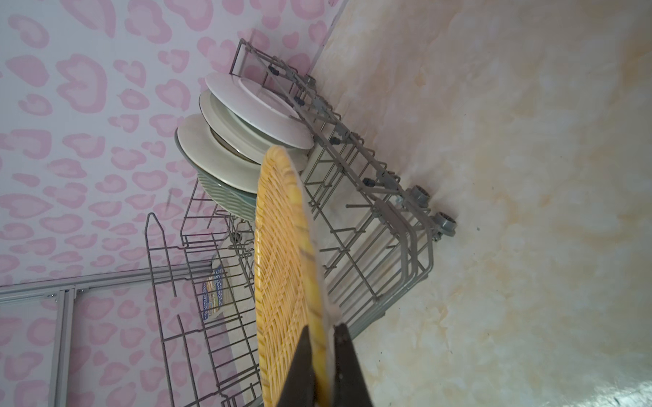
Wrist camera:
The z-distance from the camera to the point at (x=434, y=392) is 0.337 metres.
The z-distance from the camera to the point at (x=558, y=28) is 0.258 metres.
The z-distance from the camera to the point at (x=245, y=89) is 0.365 metres.
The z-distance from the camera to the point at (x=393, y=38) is 0.395 metres.
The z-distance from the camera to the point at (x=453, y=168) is 0.328 metres.
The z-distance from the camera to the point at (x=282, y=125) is 0.366 metres.
